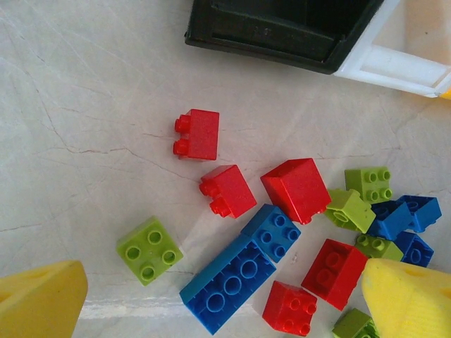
Q: Moving the loose green lego located at (149, 250) which way, right or left, would make it more off-centre in the picture?
(1) right
(2) left
A: 2
Q: Which way would you flick the loose green lego located at (149, 250), right or left from the camera's view, to shrink its gap to the long blue lego located at (229, 282)?
(1) left
(2) right
A: 2
